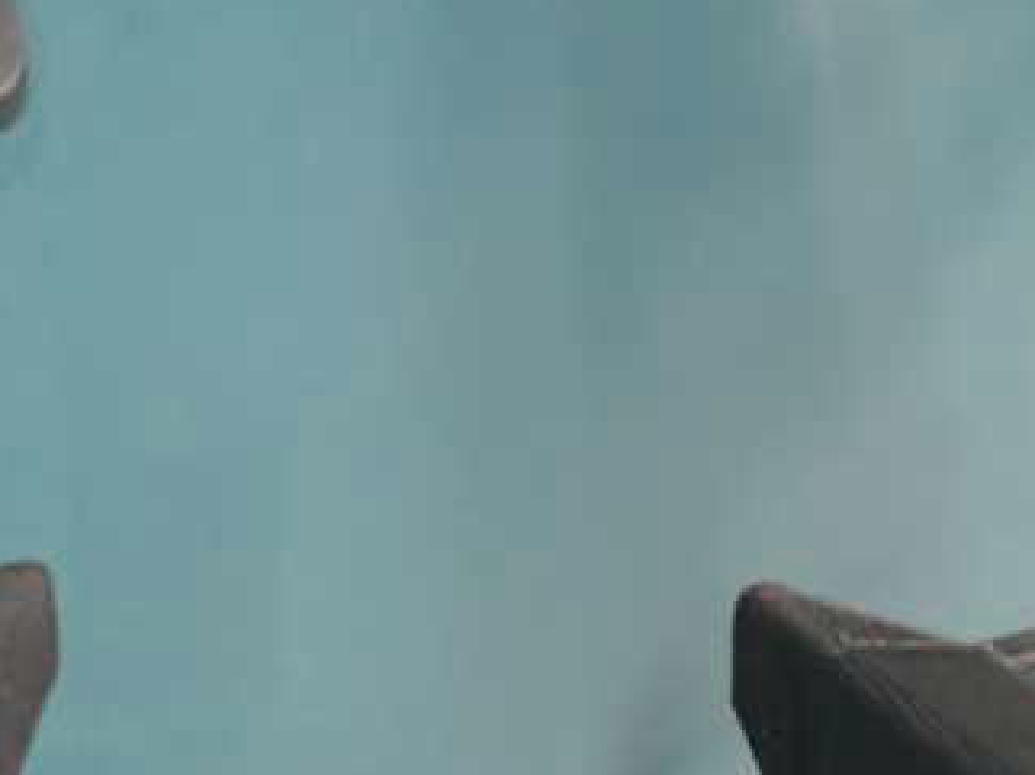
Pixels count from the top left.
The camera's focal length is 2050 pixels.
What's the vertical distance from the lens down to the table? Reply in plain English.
It's 10.9 in up.
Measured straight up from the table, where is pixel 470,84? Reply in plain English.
It's 0.0 in up.
